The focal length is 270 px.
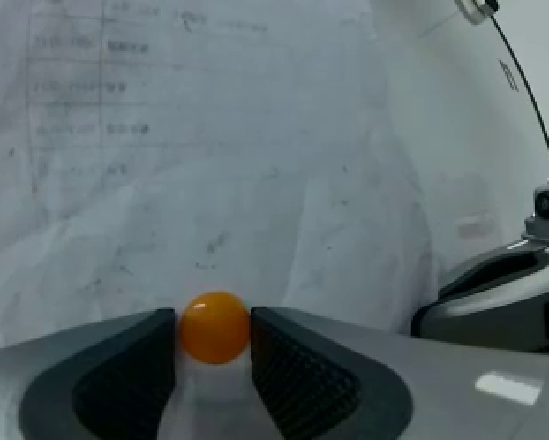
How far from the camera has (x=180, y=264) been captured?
0.335 ft

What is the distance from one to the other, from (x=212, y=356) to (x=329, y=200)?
9.3 cm

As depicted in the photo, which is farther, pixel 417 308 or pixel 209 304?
pixel 417 308

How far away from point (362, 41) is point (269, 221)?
0.559ft

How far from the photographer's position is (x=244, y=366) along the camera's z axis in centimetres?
12.0

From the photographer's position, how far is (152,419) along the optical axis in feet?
0.290

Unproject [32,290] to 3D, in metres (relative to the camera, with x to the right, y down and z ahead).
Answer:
(-0.088, 0.030, 0.074)

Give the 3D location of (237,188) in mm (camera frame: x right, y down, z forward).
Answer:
(-16, -14, 114)

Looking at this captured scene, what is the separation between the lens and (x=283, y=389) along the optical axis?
0.097 metres

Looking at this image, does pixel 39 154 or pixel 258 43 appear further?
pixel 258 43

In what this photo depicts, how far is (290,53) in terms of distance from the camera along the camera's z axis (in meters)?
0.128

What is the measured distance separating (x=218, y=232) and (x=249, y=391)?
8.0 cm

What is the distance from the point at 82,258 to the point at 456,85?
357 millimetres

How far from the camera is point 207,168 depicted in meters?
0.107

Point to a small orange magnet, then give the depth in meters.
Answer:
(214, 327), 0.110 meters

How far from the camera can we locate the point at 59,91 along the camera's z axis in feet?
0.228

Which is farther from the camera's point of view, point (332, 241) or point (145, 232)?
point (332, 241)

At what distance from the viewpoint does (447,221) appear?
0.196m
